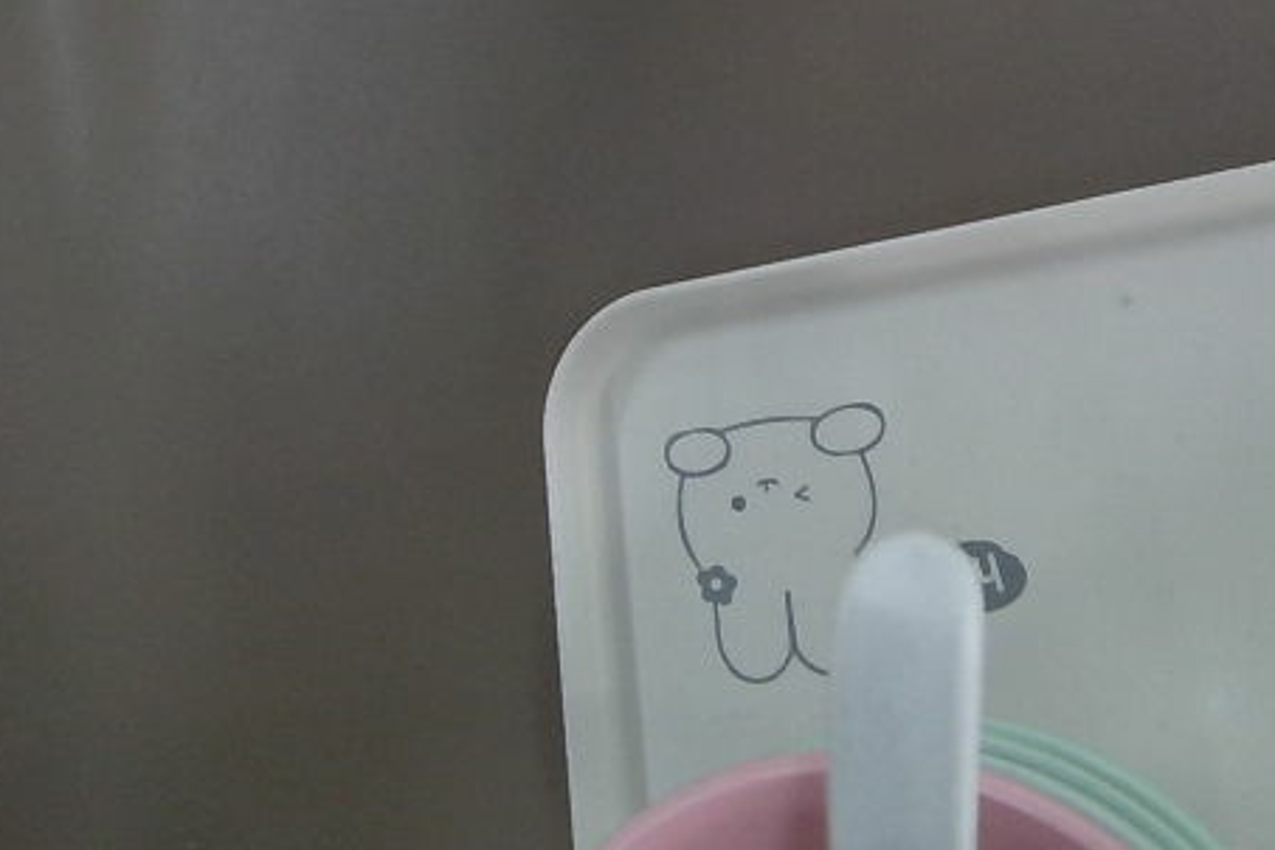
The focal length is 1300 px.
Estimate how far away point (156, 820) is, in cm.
38.6
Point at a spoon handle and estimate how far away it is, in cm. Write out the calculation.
Pixel: (904, 730)
Opposite edges: (828, 736), (980, 736)
Size in the image = 980 - 828 = 152 px
Real size ≈ 1.9 cm
Distance = focal length * real size / size in the image = 1300 * 1.9 / 152 = 16.2 cm
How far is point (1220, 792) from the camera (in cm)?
27.0
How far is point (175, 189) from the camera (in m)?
0.42
